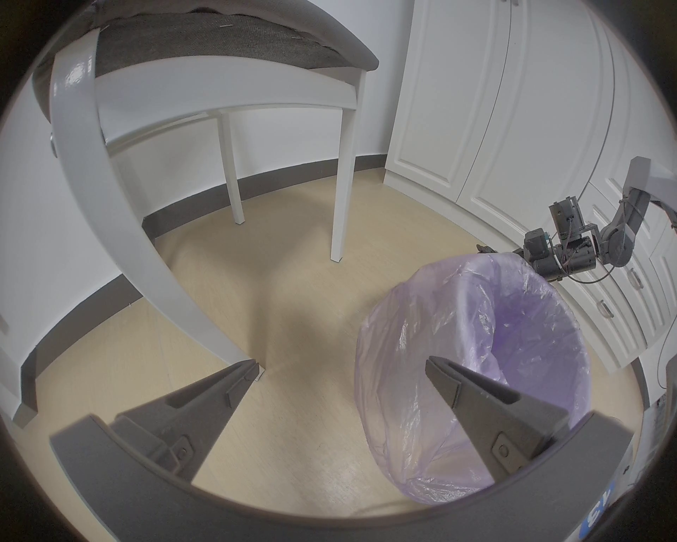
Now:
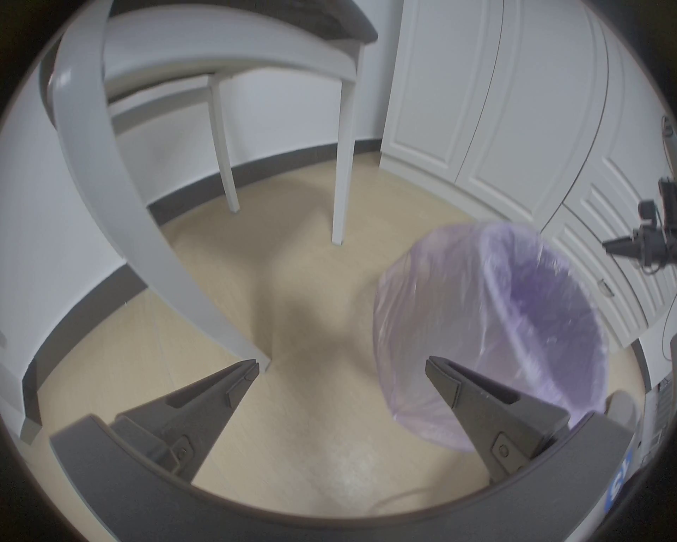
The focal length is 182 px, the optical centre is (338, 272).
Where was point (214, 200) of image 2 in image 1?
[221, 210]
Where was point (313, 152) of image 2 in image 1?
[319, 167]
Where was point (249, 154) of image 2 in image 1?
[256, 167]
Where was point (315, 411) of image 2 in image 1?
[303, 420]
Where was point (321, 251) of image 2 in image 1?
[319, 267]
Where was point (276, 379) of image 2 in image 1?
[268, 387]
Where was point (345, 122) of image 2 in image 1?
[345, 147]
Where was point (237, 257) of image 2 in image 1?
[239, 268]
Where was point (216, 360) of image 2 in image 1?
[213, 366]
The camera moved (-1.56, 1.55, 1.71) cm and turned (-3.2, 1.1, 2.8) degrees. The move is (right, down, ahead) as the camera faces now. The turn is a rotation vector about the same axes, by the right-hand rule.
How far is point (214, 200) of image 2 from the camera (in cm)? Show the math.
Same point in image 1: (221, 210)
Lens distortion: too large to triangulate
Depth by eye ≈ 57.8 cm
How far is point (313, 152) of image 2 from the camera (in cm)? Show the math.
Same point in image 1: (319, 167)
Lens distortion: too large to triangulate
Depth by eye ≈ 78.1 cm
